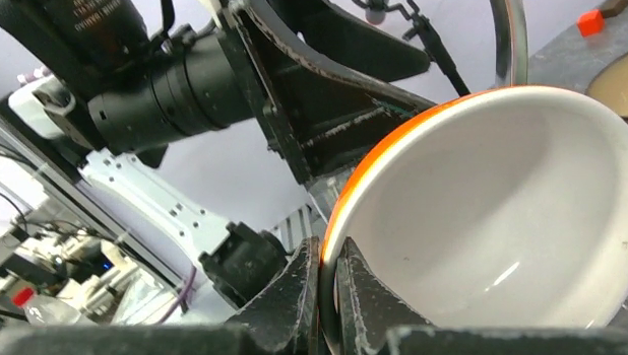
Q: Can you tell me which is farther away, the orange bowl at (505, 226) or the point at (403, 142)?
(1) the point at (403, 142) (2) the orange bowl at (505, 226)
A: 2
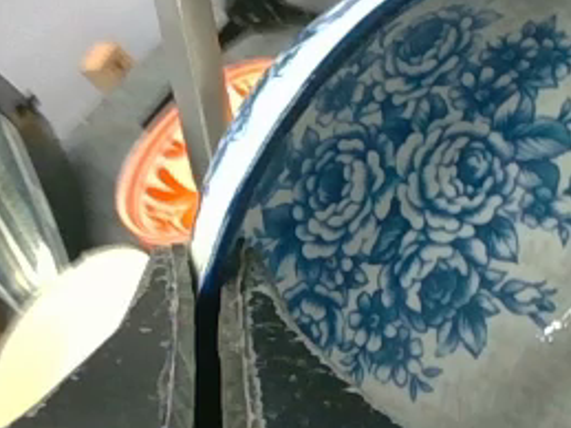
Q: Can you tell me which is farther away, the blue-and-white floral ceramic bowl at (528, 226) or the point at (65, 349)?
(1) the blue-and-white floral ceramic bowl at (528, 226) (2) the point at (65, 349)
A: 2
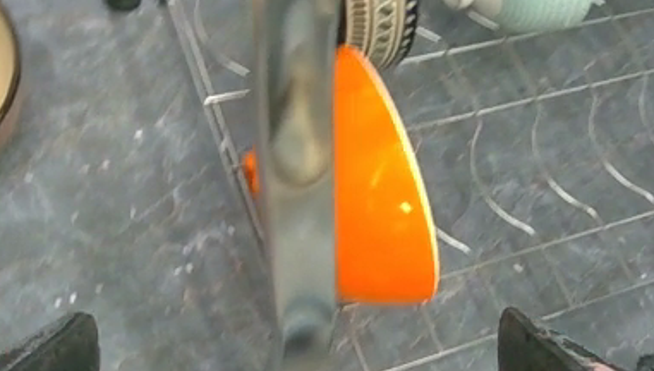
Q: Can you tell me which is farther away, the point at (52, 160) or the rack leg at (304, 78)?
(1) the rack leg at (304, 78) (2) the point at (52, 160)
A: 2
